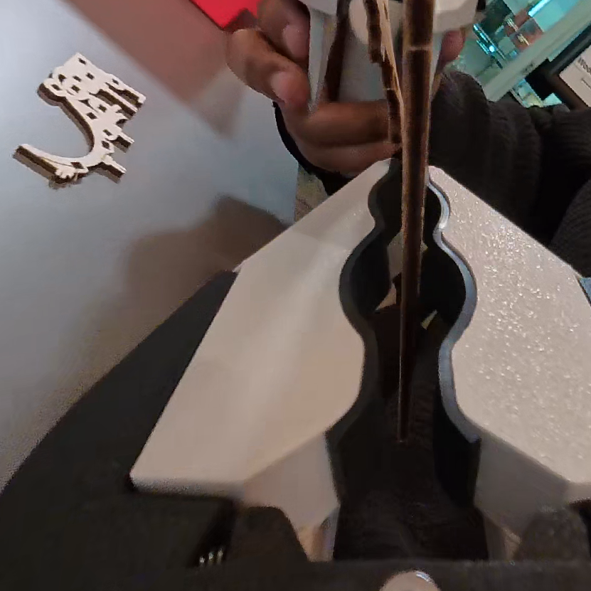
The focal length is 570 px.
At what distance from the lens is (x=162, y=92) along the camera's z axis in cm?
30.5

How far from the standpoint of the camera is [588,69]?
0.758 meters

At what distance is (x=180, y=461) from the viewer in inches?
2.91

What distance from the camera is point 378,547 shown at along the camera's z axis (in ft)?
0.815

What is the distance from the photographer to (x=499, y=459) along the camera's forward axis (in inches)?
2.67

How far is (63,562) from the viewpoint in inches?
2.65

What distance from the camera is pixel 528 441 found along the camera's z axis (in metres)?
0.067

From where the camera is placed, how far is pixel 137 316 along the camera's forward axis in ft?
0.675

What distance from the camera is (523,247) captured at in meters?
0.095
